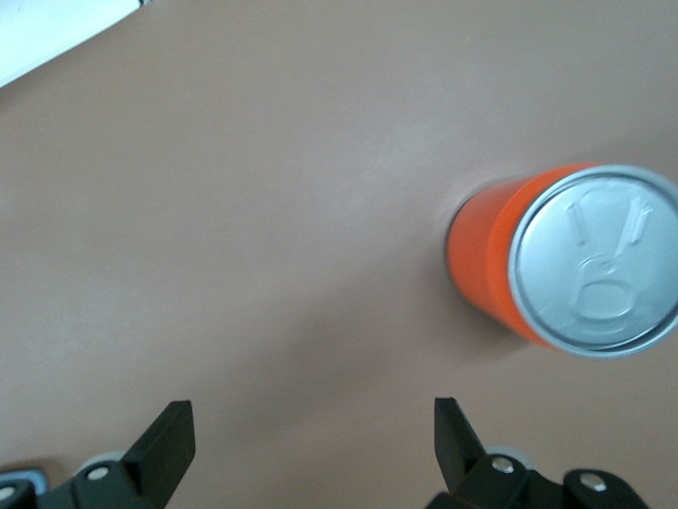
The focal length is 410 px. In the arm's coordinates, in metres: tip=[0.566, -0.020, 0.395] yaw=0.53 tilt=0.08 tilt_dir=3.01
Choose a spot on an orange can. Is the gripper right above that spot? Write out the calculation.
Orange can: pixel (564, 251)
Where the gripper would land: (348, 280)
Error right in the image: about 0.191 m
Error up in the image: about 0.048 m
Image right, in the arm's axes = (cos(yaw), sin(yaw)) = (cos(0.53), sin(0.53)) = (0.863, 0.506)
Image up, in the arm's axes = (-sin(yaw), cos(yaw)) = (-0.506, 0.863)
Move = error right * image right + error up * image up = 0.191 * (0.863, 0.506) + 0.048 * (-0.506, 0.863) = (0.141, 0.138) m
New position = tip + move = (0.566, -0.020) + (0.141, 0.138) = (0.707, 0.118) m
Length of the move = sqrt(0.141^2 + 0.138^2) = 0.197 m
Lined up (within 0.02 m)? 0.197 >= 0.02, so no
